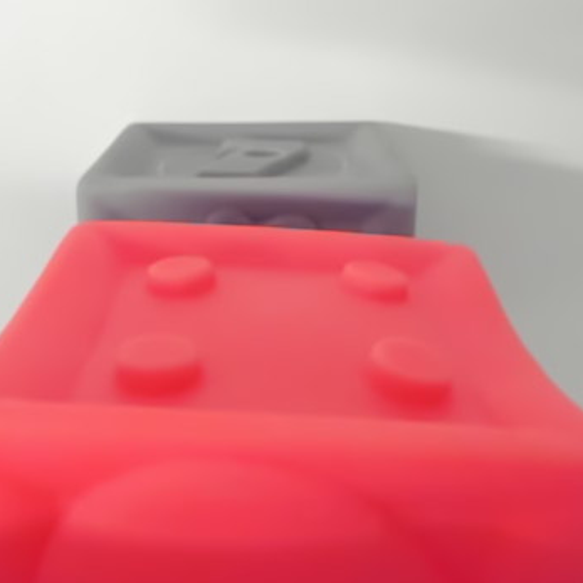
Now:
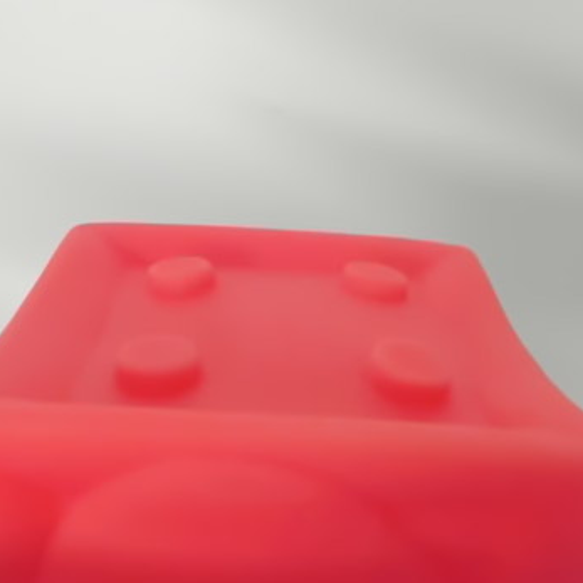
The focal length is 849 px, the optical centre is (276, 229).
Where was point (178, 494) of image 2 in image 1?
moved
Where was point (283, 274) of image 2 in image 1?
moved
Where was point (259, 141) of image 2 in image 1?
out of view
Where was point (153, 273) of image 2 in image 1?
moved
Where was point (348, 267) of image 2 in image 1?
moved
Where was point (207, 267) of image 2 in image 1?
moved
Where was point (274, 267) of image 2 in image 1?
moved
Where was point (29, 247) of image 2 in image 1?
out of view
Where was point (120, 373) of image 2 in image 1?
on the gripper
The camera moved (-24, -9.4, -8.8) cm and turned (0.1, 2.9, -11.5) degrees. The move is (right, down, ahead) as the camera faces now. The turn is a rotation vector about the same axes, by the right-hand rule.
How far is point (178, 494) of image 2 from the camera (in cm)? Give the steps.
Match in image 1: it moved, so can't triangulate
Depth by eye ≈ 6.9 cm
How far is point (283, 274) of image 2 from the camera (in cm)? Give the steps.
Match in image 1: it moved, so can't triangulate
Depth by eye ≈ 9.8 cm
